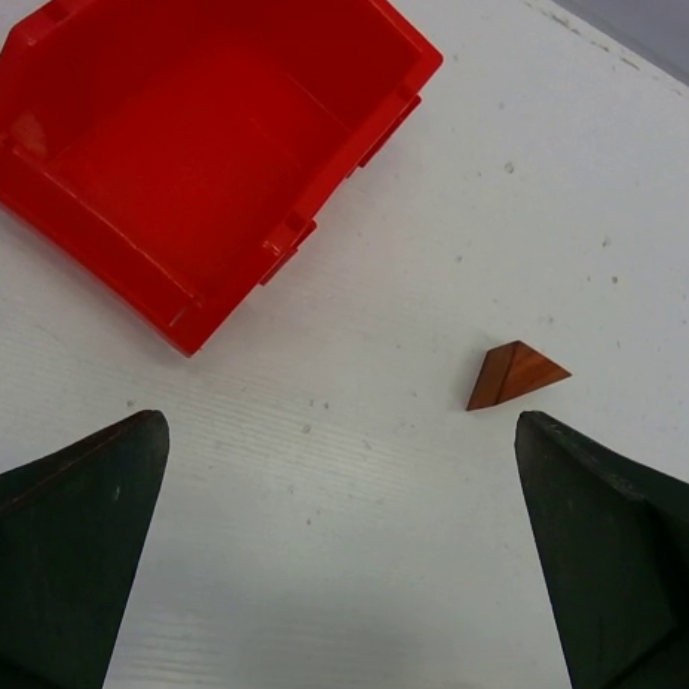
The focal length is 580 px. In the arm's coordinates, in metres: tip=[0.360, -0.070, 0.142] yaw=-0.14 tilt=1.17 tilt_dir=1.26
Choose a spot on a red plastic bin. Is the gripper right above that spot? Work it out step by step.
Red plastic bin: pixel (17, 159)
Where the gripper would land: (232, 489)
Error right in the picture ≈ -0.101 m
Error up in the picture ≈ 0.118 m
Picture right, in the arm's axes = (cos(yaw), sin(yaw)) = (cos(-0.14), sin(-0.14)) = (0.990, -0.140)
Picture up, in the arm's axes = (-sin(yaw), cos(yaw)) = (0.140, 0.990)
Move = error right × picture right + error up × picture up = -0.101 × (0.990, -0.140) + 0.118 × (0.140, 0.990) = (-0.083, 0.131) m
Target = tip + move = (0.360, -0.070) + (-0.083, 0.131) = (0.277, 0.061) m
Length of the move = √((-0.083)² + 0.131²) = 0.155 m
Lined up (within 0.02 m)? 0.155 ≥ 0.02, so no
